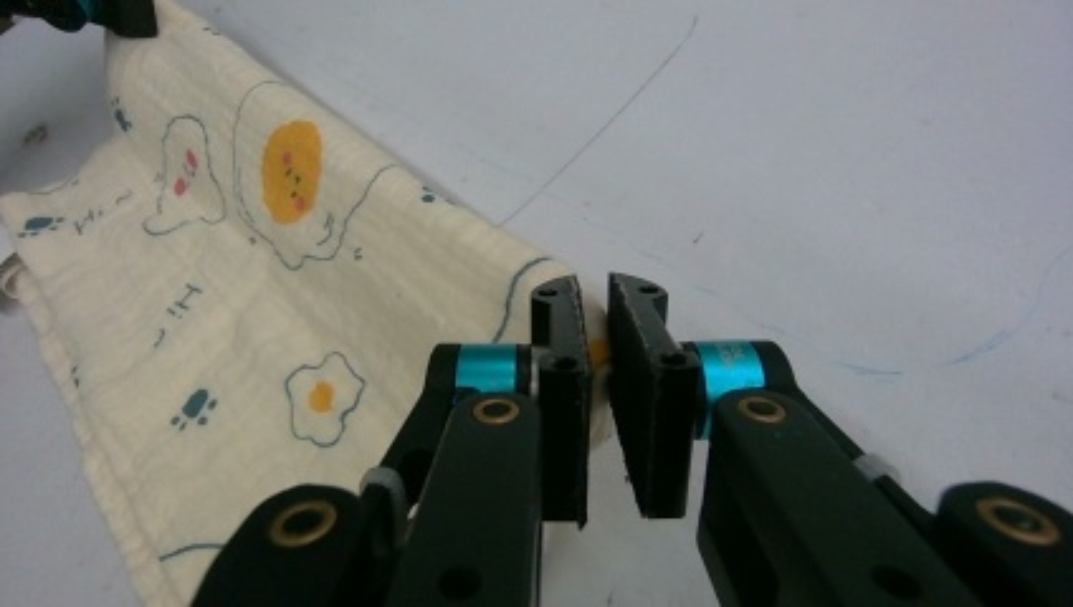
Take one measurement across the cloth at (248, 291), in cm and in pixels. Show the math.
True size: about 14.7 cm
Opposite edges: (102, 508), (356, 133)
Size in pixels = sqrt((356 - 102)^2 + (508 - 133)^2) = 453 px
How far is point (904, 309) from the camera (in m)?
0.137
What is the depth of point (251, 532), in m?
0.054
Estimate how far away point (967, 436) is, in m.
0.121
